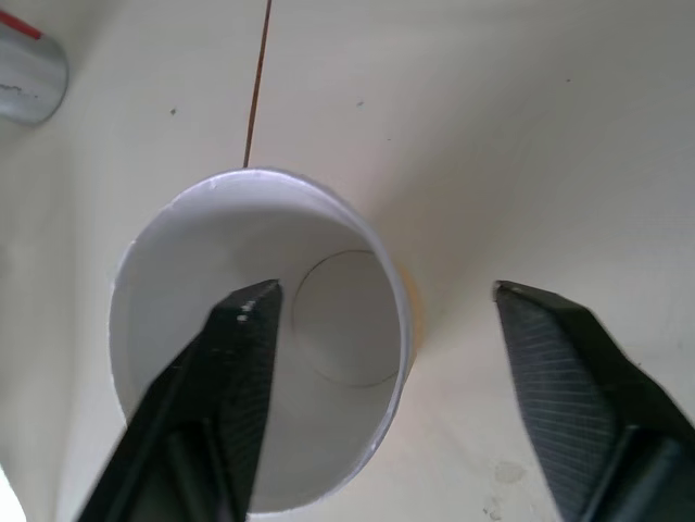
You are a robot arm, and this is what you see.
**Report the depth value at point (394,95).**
About 16.6 cm from the camera.

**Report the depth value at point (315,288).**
About 17.0 cm from the camera.

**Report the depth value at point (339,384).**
About 16.1 cm from the camera.

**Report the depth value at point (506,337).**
About 9.8 cm from the camera.

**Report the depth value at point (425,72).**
About 16.2 cm from the camera.

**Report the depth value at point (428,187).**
About 15.9 cm from the camera.

